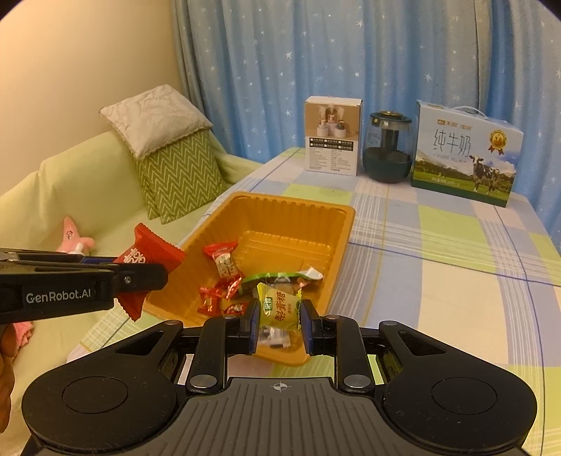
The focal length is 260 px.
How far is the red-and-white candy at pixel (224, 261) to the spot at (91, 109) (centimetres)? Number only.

130.9

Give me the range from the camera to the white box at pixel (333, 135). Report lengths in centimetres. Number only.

58.9

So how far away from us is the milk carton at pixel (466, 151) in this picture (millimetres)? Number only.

463

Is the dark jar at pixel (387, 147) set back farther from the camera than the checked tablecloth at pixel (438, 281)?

Yes

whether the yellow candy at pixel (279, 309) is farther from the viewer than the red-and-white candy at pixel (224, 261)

No

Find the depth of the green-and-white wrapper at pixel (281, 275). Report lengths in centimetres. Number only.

34.0

